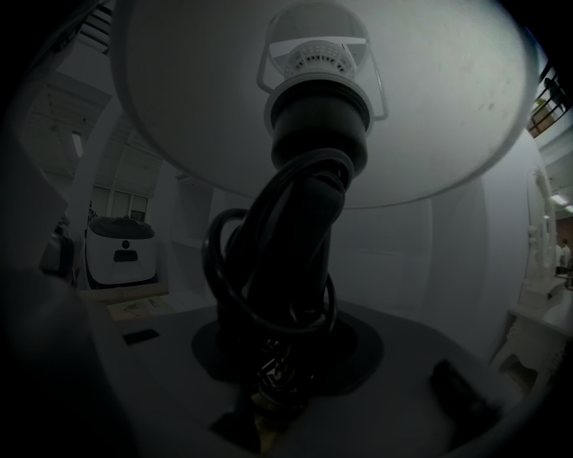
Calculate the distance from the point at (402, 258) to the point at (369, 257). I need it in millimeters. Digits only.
131
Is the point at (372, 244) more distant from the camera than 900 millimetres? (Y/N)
N
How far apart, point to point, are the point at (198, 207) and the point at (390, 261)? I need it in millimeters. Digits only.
859
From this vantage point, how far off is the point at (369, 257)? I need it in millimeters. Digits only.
454
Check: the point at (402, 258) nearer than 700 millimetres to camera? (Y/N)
Y
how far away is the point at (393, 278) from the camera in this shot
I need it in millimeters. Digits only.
411
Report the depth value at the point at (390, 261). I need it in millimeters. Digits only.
423
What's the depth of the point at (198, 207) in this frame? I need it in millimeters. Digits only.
581
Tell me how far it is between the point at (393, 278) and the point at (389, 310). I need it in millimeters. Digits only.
128
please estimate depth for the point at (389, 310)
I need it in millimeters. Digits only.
394
